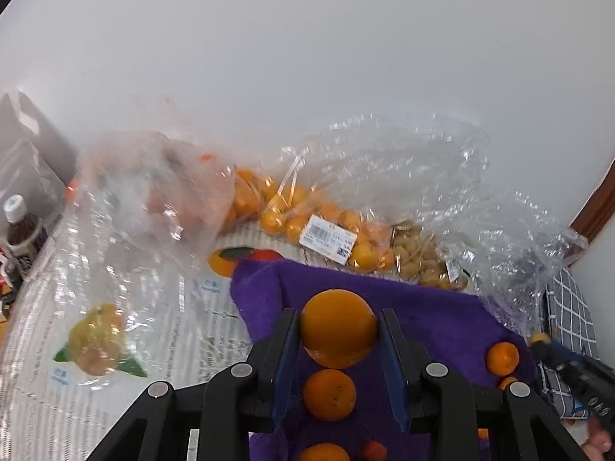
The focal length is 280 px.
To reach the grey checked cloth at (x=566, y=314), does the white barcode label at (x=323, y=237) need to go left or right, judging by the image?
right
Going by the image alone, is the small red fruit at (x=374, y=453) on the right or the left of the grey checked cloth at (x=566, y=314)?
left
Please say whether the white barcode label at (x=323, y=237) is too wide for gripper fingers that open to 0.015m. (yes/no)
Yes.
